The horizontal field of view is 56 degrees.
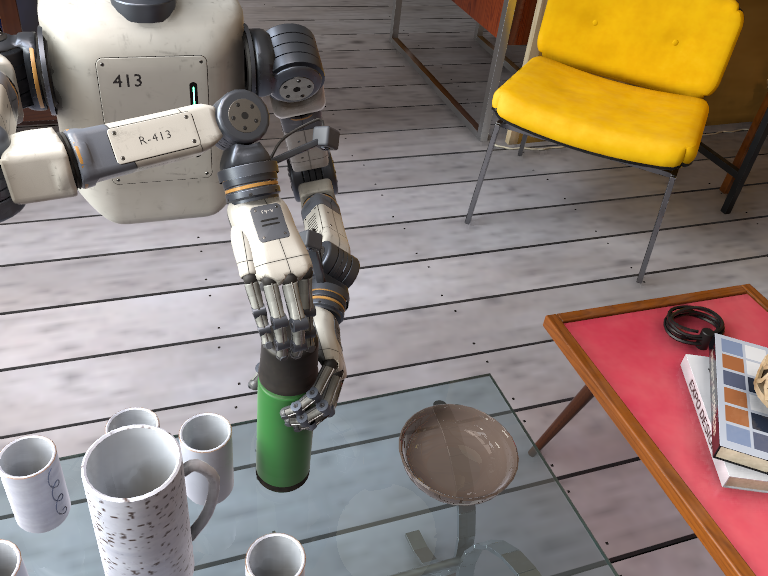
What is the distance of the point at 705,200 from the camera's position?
2603 mm

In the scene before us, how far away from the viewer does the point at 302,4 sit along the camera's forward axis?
3.81 metres

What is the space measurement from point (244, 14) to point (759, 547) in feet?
10.89

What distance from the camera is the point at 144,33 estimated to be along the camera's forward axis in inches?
35.23

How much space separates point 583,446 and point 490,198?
1052 millimetres

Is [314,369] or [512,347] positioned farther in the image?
[512,347]

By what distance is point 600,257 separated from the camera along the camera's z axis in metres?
2.25

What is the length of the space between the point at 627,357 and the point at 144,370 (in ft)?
3.49

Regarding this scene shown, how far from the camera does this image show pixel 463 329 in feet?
6.29

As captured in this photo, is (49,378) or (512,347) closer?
(49,378)

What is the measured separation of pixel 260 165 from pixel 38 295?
132.1 centimetres

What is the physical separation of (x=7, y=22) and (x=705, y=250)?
2147 mm

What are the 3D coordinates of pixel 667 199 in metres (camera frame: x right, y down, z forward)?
(0.785, -0.245, 2.018)

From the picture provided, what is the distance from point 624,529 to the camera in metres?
1.48

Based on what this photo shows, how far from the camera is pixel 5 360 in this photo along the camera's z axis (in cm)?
166.6

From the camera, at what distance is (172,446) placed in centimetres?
80.3

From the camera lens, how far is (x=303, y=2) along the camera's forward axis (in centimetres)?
383.3

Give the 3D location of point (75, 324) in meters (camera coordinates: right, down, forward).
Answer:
(-0.754, 0.089, 1.780)

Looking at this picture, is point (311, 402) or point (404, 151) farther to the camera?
point (404, 151)

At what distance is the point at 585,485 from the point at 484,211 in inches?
42.27

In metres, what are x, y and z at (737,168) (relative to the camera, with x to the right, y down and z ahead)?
(1.204, -0.407, 2.480)

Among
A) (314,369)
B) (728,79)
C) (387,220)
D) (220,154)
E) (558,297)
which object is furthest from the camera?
(728,79)

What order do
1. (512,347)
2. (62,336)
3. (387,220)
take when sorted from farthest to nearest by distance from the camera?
(387,220), (512,347), (62,336)
